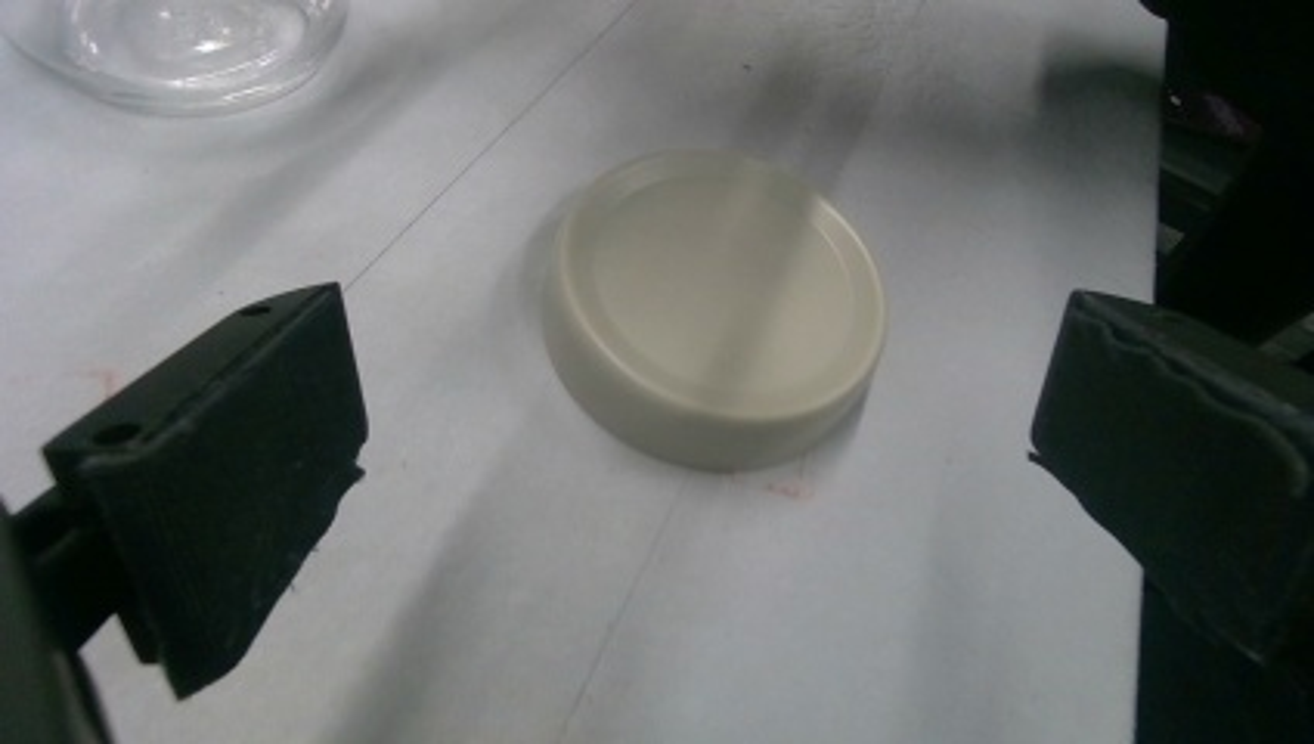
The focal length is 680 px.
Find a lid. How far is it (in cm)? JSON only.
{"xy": [714, 305], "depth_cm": 15.5}
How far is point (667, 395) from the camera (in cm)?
14.0
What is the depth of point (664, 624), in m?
0.135
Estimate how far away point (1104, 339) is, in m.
0.078
